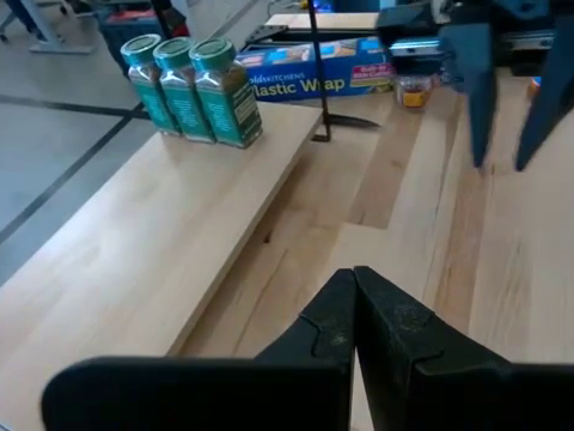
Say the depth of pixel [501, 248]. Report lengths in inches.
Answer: Around 13.3 in.
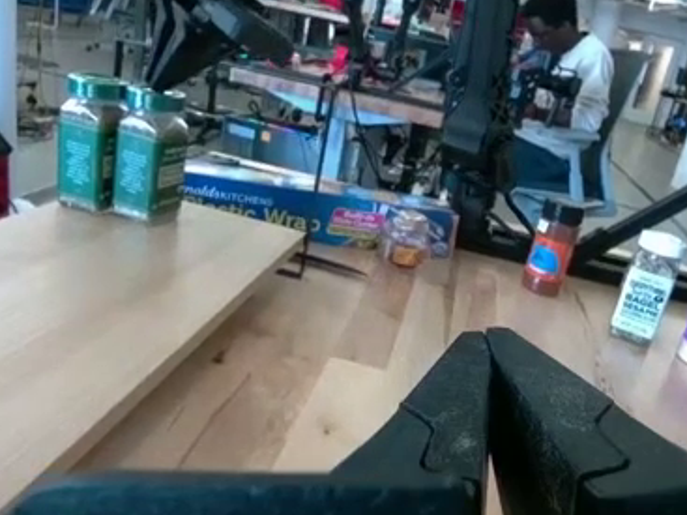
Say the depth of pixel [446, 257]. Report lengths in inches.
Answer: Around 27.7 in.
